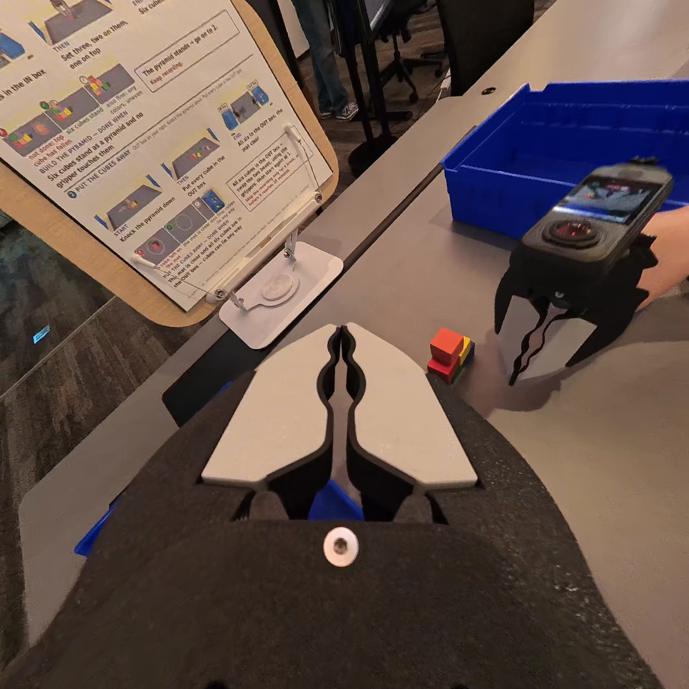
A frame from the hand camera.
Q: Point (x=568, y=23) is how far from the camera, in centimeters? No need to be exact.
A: Approximately 79 centimeters.
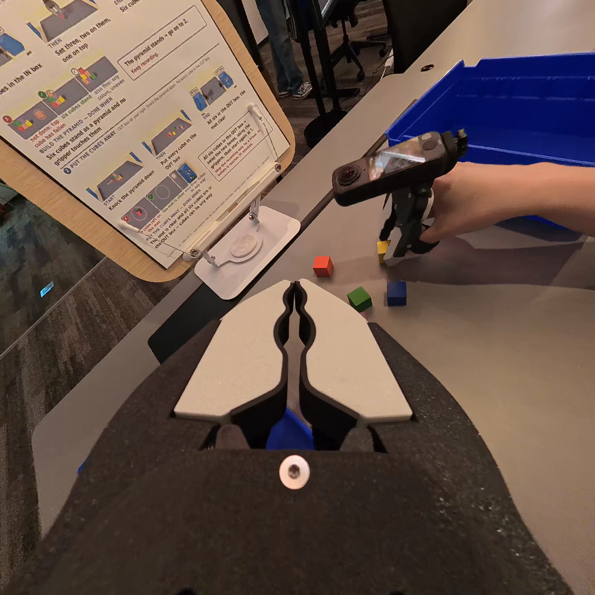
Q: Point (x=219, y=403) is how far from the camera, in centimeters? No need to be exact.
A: Approximately 7 centimeters.
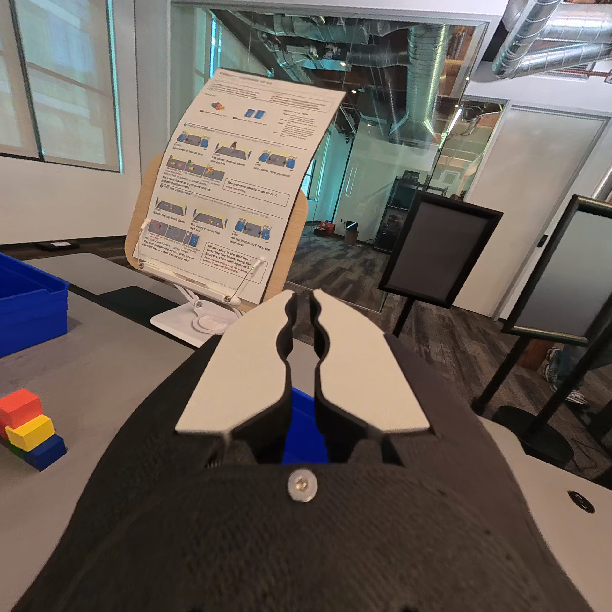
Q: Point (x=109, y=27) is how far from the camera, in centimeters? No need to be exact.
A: Approximately 242 centimeters.
